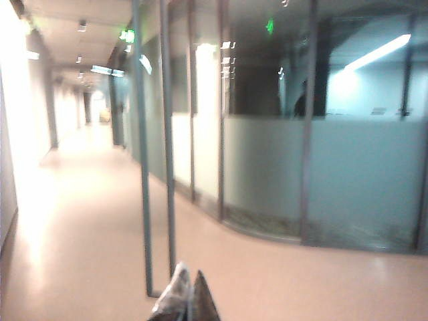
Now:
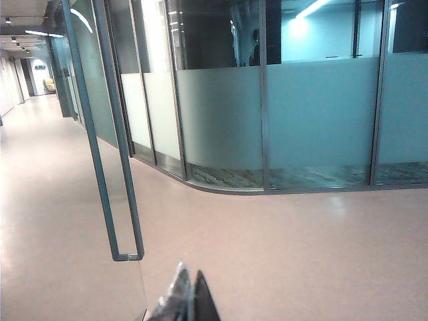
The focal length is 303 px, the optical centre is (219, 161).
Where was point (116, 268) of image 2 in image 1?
[146, 304]
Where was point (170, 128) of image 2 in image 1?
[211, 167]
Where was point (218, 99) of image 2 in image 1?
[261, 145]
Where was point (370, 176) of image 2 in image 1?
[418, 239]
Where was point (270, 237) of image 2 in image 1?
[304, 293]
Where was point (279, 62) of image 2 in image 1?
[324, 114]
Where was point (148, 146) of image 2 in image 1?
[188, 184]
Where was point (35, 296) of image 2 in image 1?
[67, 320]
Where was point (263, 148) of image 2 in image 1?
[303, 197]
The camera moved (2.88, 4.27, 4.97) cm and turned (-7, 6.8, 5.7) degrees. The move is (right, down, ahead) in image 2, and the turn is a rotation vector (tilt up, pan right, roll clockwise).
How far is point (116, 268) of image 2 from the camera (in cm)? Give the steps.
In image 1: (146, 304)
Lens distortion: small
Without the rotation = (146, 304) rotated by (7, -6.8, -5.7) degrees = (124, 273)
Shift in x = 124 - 116 = 8 px, too small to triangulate
Estimated depth ≈ 191.4 cm
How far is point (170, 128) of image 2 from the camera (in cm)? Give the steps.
In image 1: (211, 167)
Lens distortion: small
Without the rotation = (211, 167) rotated by (7, -6.8, -5.7) degrees = (173, 132)
Shift in y = 132 - 128 = 4 px, too small to triangulate
Estimated depth ≈ 321.6 cm
